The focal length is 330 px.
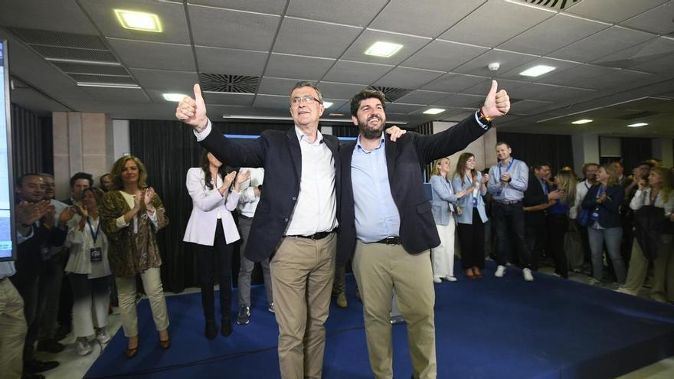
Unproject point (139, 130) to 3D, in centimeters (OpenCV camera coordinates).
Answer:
(-318, -95, 526)

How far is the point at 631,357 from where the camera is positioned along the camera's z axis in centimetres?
228

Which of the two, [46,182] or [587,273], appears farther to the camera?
[587,273]

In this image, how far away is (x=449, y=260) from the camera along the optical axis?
13.7 feet

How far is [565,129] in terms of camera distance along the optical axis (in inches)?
324

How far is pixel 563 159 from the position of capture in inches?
369

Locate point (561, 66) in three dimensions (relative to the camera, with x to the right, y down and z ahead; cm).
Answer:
(255, -140, 370)

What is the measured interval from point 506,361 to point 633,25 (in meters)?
2.98

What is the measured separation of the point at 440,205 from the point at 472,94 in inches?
72.5

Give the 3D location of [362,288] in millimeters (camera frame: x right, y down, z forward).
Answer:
(141, 545, 1798)

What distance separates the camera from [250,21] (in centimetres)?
251

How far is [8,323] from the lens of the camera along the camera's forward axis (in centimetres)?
174

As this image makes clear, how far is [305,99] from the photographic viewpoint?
165 centimetres

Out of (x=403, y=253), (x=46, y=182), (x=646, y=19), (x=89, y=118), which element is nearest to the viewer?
(x=403, y=253)

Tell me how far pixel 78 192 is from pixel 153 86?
1.47 meters

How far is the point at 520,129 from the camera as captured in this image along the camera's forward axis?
806 cm

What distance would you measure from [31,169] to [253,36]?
4.07 m

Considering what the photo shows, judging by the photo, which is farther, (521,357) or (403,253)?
(521,357)

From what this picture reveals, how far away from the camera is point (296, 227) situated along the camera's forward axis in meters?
1.62

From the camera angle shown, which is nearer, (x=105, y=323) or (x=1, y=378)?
(x=1, y=378)

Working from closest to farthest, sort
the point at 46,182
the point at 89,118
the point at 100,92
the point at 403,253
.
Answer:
the point at 403,253 → the point at 46,182 → the point at 100,92 → the point at 89,118

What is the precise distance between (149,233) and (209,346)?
1.00 meters

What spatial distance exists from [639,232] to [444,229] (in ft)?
6.33
